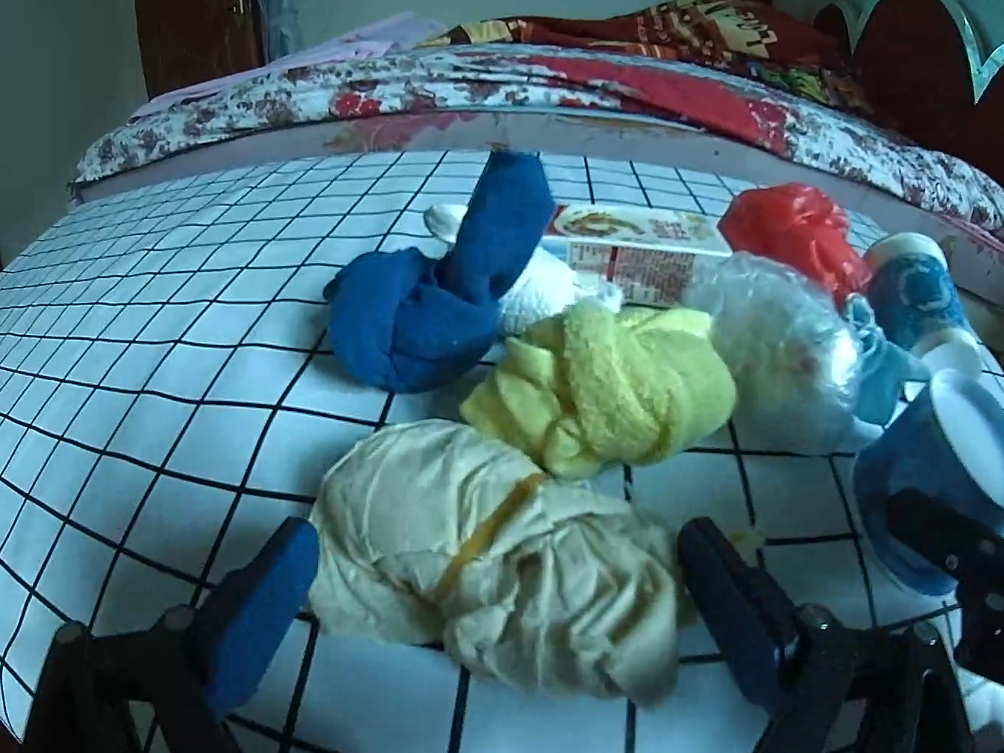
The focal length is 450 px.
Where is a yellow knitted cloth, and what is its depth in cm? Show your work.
Location: (595, 387)
Edge pixels: (565, 311), (621, 461)
Size in pixels = sqrt((621 - 565)^2 + (461 - 311)^2) = 160 px
Actual size: about 4.4 cm
Distance from the camera = focal length * actual size / size in pixels = 450 * 4.4 / 160 = 12.4 cm
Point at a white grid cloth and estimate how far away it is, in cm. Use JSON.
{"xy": [139, 397], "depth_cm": 17.5}
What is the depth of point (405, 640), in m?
0.109
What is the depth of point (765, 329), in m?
0.144
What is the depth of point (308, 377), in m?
0.183
